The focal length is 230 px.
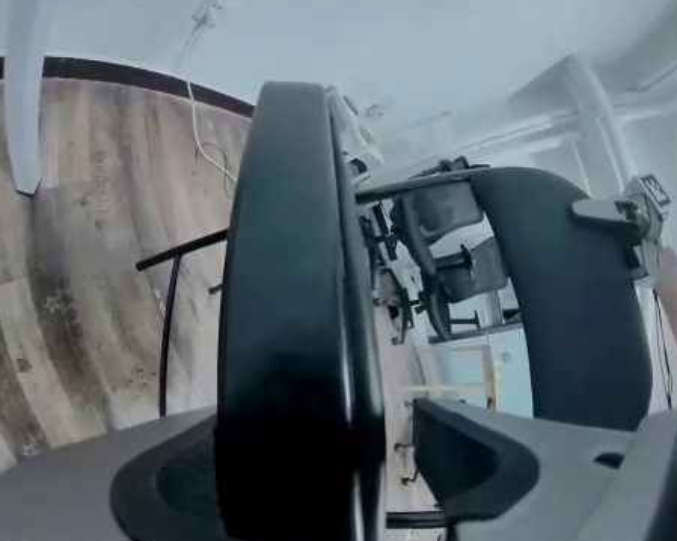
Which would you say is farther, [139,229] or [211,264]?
[211,264]

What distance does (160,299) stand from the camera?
0.53 meters

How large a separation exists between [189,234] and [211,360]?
408 millimetres

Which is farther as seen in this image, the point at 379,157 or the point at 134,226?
the point at 379,157

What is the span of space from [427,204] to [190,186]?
147.6 centimetres

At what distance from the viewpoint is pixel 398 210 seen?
3.905ft

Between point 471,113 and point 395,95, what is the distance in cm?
95.5

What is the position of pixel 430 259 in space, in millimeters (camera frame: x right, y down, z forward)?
(537, -68, 1278)

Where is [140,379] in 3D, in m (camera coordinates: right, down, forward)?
(-0.496, 0.260, 0.416)

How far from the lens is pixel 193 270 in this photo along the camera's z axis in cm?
63.5

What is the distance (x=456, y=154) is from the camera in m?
1.65

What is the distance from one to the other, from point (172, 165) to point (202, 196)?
15.5 centimetres

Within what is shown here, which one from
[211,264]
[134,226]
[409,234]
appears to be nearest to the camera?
[134,226]

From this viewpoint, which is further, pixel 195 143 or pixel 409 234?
pixel 409 234

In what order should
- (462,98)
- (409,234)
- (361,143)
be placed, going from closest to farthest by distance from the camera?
1. (361,143)
2. (409,234)
3. (462,98)

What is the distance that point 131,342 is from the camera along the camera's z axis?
1.401ft

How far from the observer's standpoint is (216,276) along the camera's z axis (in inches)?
27.40

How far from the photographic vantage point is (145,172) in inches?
22.07

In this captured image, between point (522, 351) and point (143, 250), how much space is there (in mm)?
3041

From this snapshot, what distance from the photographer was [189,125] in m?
0.73

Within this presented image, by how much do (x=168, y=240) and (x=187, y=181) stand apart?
0.24 m

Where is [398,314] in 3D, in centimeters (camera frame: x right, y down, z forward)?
(56.0, 39.9, 202.5)

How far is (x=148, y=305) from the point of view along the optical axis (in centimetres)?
49.2
